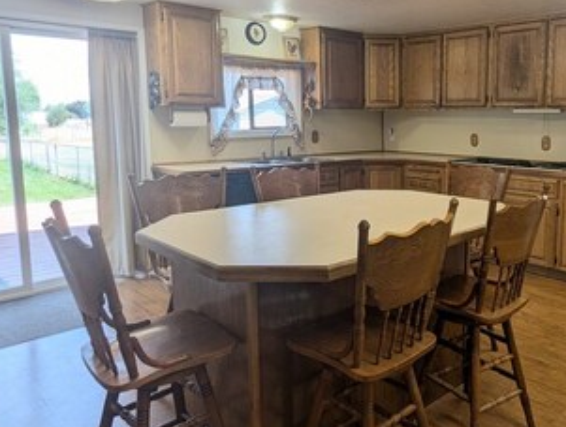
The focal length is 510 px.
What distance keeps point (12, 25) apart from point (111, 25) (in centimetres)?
67

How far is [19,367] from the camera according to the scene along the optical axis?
3267 mm

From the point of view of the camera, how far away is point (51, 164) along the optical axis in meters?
4.57

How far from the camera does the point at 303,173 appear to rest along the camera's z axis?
337 centimetres

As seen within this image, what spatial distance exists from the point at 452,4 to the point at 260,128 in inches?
93.1

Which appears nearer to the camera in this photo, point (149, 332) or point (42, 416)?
point (149, 332)

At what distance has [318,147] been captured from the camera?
582cm

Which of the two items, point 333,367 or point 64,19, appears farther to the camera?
point 64,19

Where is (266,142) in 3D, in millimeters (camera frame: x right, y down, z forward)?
(-121, -776, 5459)

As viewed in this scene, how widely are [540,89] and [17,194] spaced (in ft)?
14.4

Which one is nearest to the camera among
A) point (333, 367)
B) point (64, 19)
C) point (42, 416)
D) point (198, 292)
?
point (333, 367)

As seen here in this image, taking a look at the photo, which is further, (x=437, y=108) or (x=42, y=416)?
(x=437, y=108)

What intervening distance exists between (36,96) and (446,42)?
372 cm

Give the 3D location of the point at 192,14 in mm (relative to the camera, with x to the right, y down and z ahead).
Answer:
(-717, -1718, 4457)

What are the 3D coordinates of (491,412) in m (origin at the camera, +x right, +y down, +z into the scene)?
(1.02, 0.96, 2.35)

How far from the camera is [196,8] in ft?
14.7

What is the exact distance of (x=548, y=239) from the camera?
4.01 metres

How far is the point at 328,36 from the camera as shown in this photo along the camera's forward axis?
5256mm

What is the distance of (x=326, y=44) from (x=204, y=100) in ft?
4.95

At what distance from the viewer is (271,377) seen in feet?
6.28

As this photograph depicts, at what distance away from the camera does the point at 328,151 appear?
19.4ft

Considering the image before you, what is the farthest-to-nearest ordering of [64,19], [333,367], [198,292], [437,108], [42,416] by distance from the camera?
[437,108], [64,19], [42,416], [198,292], [333,367]

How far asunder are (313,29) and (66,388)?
12.8 feet
